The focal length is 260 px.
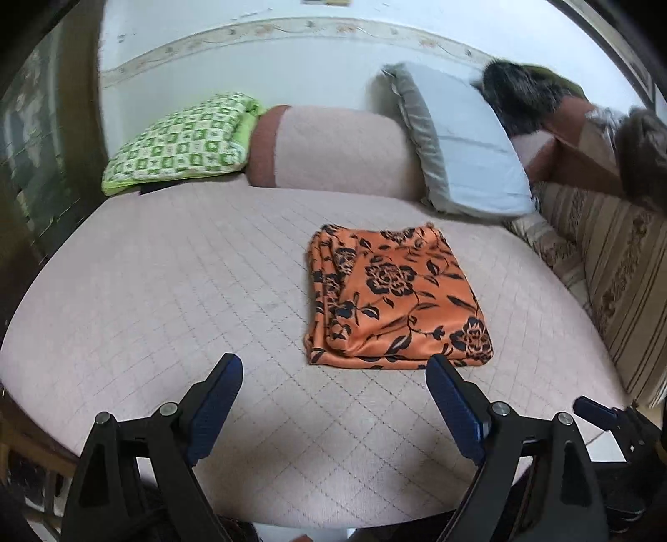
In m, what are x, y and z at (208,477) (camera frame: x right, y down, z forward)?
(-0.122, 0.191, 0.178)

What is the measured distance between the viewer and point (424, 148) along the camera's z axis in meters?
0.57

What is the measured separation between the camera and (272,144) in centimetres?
62.6

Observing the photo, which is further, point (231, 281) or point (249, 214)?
point (249, 214)

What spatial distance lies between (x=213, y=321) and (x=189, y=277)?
0.375 ft

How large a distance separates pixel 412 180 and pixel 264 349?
594mm

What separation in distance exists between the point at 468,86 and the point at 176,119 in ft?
3.04

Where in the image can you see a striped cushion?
(605, 250)

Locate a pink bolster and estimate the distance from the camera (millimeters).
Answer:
(334,152), 627 millimeters

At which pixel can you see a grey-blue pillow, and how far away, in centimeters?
(463,142), 51.5 centimeters

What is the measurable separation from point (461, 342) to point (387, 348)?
0.10 m

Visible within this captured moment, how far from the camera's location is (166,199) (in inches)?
22.59

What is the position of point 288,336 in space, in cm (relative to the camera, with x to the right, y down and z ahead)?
(-5.4, 6.7, 32.0)

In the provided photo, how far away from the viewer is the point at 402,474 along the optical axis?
7.95 inches

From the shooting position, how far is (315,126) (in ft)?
2.01

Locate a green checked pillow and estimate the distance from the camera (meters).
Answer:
[179, 142], 0.549 meters

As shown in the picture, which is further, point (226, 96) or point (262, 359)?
point (226, 96)

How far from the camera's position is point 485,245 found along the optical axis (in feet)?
1.74

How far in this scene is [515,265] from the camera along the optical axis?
487 millimetres

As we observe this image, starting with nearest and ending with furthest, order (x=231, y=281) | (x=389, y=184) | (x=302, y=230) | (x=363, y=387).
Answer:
1. (x=363, y=387)
2. (x=231, y=281)
3. (x=302, y=230)
4. (x=389, y=184)

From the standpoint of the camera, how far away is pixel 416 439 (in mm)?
231

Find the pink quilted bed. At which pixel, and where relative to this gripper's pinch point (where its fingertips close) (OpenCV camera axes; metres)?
(188, 292), offset (-0.224, -0.021, 0.228)
